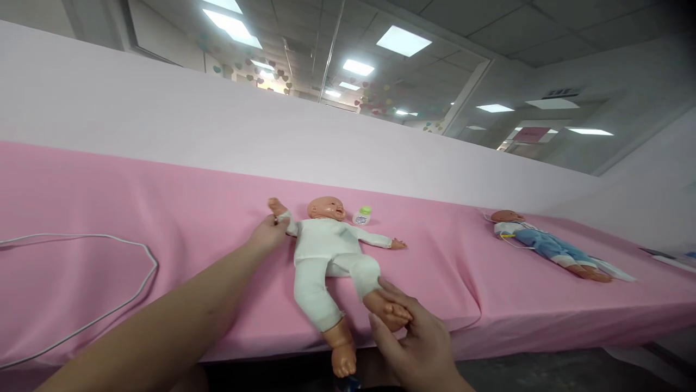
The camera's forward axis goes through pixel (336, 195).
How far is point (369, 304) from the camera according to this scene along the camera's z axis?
0.853 ft

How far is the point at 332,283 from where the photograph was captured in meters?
0.381

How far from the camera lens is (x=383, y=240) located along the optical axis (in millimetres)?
514

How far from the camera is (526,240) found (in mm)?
830

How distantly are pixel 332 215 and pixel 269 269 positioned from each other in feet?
0.780

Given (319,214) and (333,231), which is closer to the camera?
(333,231)

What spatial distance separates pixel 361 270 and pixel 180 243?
1.371ft

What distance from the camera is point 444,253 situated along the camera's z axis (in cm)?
56.8

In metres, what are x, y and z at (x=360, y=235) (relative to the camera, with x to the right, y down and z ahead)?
(0.071, 0.154, 0.507)

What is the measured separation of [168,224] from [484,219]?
4.749ft

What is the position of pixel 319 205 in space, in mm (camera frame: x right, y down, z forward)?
(-52, 41, 532)

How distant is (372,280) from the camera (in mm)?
285

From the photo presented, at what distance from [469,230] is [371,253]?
599 mm

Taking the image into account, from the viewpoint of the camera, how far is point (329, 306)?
286mm

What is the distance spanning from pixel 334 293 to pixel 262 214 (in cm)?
37.0

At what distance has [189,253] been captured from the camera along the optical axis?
37.5cm

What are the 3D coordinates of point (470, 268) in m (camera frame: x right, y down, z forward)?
(0.405, 0.292, 0.525)

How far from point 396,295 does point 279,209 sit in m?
0.338

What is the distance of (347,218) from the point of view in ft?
2.119
